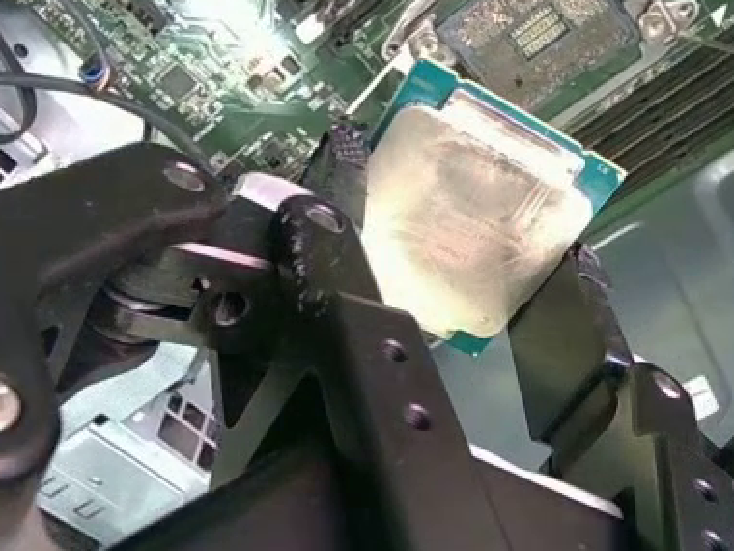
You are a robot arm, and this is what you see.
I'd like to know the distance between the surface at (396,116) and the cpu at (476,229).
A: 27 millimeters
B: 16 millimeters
A: 27 millimeters
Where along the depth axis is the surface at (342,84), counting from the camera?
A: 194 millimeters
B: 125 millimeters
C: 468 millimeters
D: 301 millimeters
D: 301 millimeters
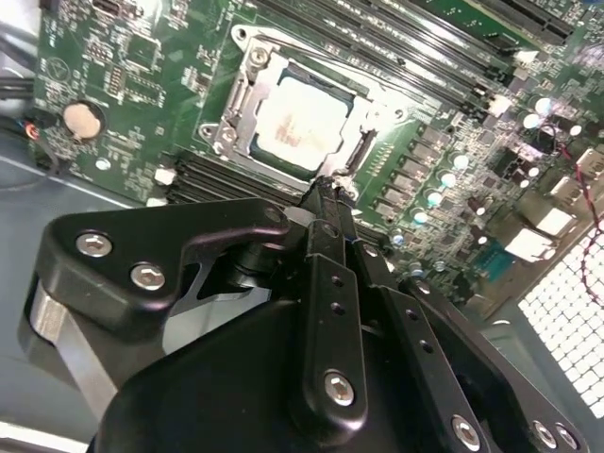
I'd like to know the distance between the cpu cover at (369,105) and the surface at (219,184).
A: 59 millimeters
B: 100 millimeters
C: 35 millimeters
B: 100 millimeters
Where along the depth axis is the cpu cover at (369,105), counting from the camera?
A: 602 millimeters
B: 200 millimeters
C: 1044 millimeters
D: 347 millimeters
B: 200 millimeters
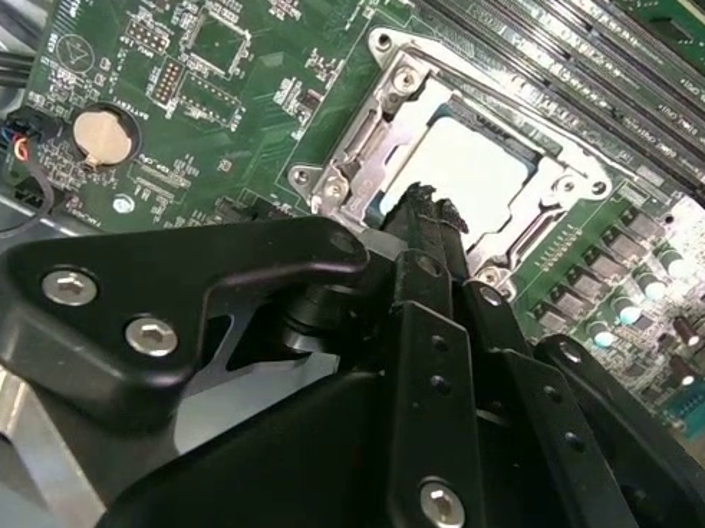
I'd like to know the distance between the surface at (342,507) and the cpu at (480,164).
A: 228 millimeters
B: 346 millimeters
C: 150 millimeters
C: 150 millimeters
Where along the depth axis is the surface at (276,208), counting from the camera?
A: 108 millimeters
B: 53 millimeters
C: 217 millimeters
C: 217 millimeters
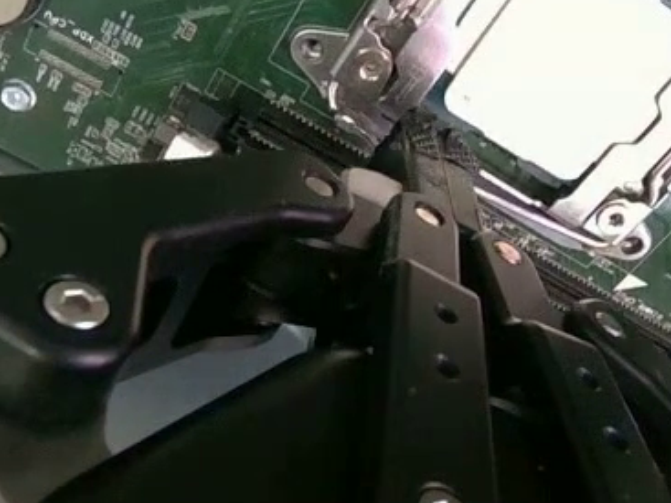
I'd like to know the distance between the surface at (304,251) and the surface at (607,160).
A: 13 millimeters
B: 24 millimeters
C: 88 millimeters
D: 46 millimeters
C: 88 millimeters
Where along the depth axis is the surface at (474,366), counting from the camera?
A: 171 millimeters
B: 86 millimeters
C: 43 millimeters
B: 86 millimeters
